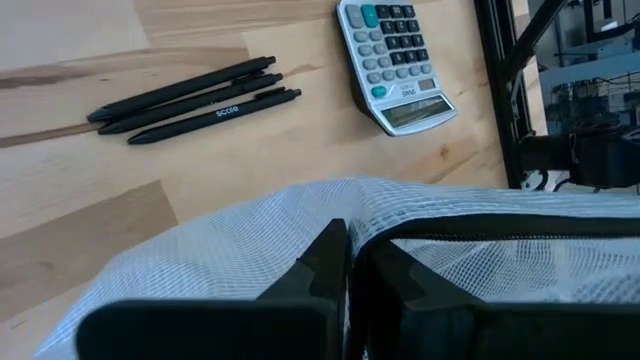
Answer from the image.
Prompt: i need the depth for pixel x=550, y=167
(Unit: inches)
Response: Approximately 19.1 inches.

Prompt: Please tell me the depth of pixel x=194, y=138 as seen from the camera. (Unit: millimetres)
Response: Approximately 241 millimetres.

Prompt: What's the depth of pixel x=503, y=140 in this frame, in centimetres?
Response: Approximately 51.2 centimetres.

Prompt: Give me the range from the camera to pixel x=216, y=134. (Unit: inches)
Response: Approximately 9.9 inches.

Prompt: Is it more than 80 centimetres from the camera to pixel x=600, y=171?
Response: No.

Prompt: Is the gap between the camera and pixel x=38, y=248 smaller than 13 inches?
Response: Yes.

